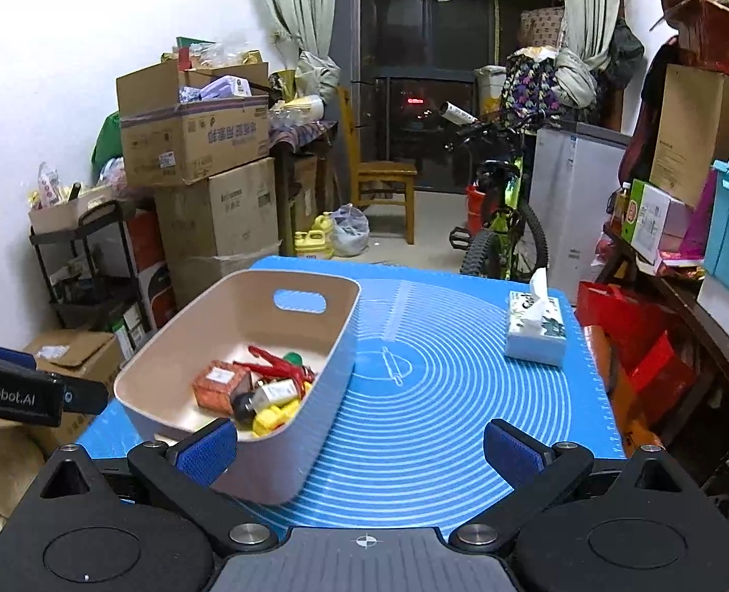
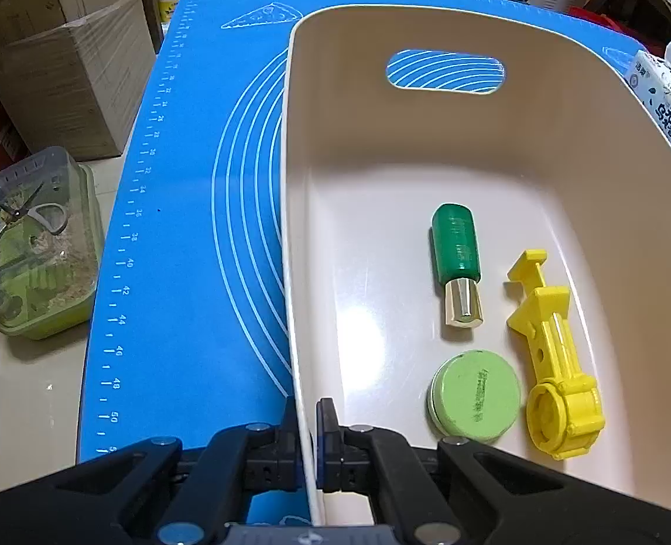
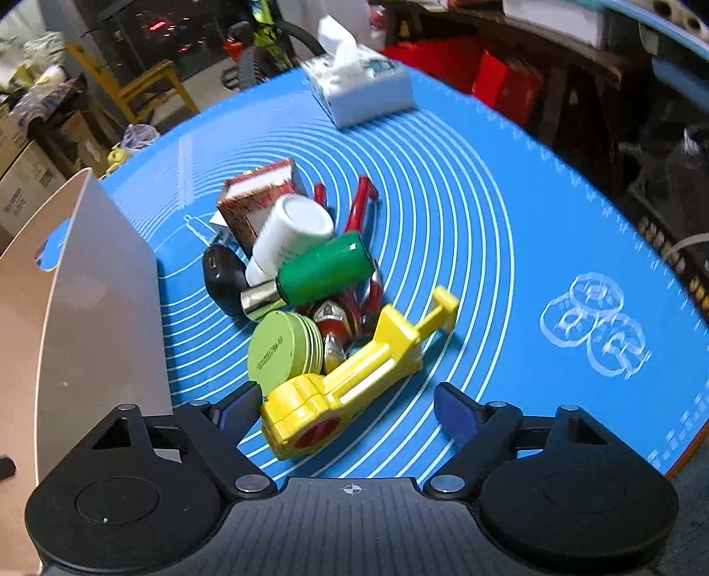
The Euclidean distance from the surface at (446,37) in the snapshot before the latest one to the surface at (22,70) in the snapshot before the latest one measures 84.2 cm.
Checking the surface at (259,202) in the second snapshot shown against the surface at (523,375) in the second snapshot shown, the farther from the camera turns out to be the surface at (259,202) in the second snapshot shown.
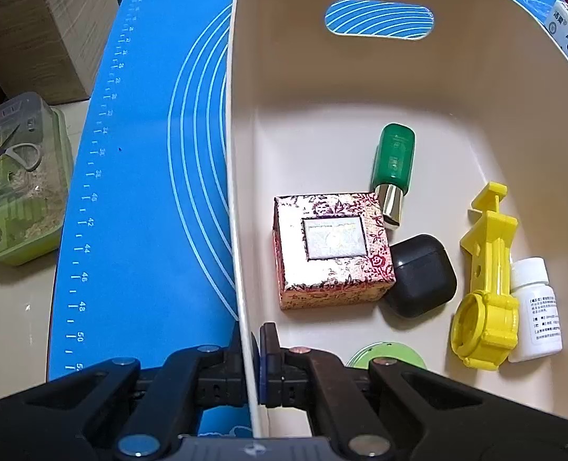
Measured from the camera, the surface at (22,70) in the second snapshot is 64.0 cm away.
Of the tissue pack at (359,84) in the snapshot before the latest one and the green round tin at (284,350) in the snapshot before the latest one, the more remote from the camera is the tissue pack.
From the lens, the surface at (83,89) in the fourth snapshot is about 84.1 cm away.
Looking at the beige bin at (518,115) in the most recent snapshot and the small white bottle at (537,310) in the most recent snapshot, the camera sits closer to the small white bottle.
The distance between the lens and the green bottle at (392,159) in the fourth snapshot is 24.9 cm.
